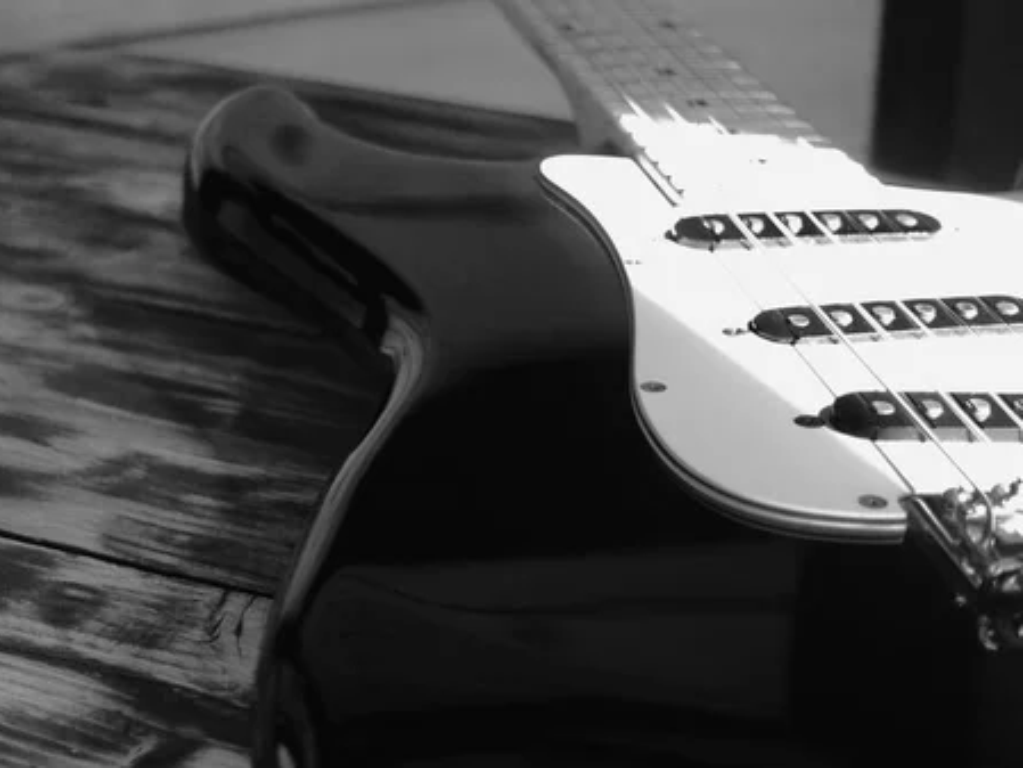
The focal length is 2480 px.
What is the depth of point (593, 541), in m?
0.55
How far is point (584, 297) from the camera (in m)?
0.65
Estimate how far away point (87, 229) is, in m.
0.93
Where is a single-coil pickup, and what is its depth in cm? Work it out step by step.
Pixel: (800, 229)
Endpoints: (668, 233), (939, 224)
Span in the image = √((939 − 668)² + (233 − 224)²) = 271 px
Real span ≈ 7.6 cm
Distance = focal length × real span ÷ span in the image = 2480 × 7.6 ÷ 271 = 69.5 cm
